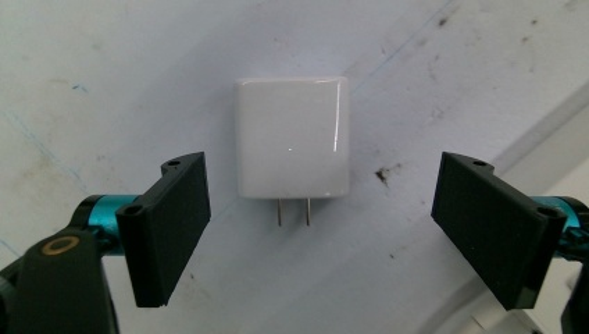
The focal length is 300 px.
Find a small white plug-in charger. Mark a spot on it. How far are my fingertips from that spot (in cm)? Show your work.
Where the fingertips would meet: at (320, 187), depth: about 11.4 cm
Small white plug-in charger: at (291, 109), depth: about 11.8 cm
Forward = object depth - fingertip depth = 11.8 - 11.4 = 0.4 cm
Right of the fingertips: about -1.1 cm
Down from the fingertips: about -3.0 cm
Straight-line distance = sqrt(forward^2 + right^2 + down^2) = sqrt(0.4^2 + (-1.1)^2 + (-3.0)^2) = 3.2 cm
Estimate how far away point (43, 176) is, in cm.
15.0
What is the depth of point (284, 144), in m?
0.12
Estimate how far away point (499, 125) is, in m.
0.15
